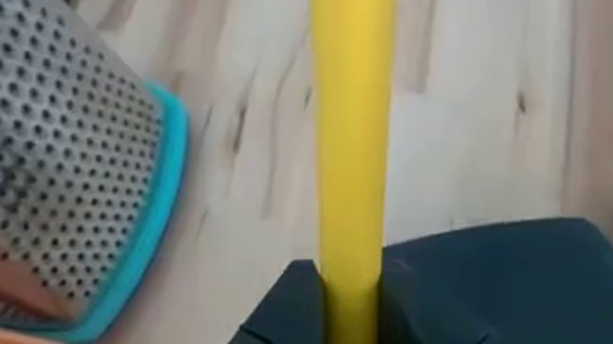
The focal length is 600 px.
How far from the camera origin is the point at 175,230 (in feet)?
1.065

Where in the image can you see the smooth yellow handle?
(352, 124)

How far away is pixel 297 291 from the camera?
0.292ft

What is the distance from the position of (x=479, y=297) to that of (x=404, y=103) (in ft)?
0.402

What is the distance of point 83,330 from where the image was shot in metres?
0.284

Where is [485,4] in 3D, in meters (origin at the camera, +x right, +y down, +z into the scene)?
(0.105, -0.099, 0.353)

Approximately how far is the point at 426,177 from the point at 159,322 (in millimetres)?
158

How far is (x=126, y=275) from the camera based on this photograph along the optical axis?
29.4 cm

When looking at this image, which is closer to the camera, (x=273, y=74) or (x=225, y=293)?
(x=225, y=293)

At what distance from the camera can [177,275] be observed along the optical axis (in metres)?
0.314

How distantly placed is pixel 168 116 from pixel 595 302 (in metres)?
0.226

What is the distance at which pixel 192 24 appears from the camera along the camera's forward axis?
0.382 meters

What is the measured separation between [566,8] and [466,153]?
10.9 centimetres

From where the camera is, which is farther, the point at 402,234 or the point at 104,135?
the point at 402,234

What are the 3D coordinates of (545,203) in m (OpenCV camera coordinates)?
(0.120, 0.016, 0.298)

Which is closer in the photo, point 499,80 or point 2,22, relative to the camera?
point 2,22

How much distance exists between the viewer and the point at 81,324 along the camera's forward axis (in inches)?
11.19

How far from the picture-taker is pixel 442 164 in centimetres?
31.6
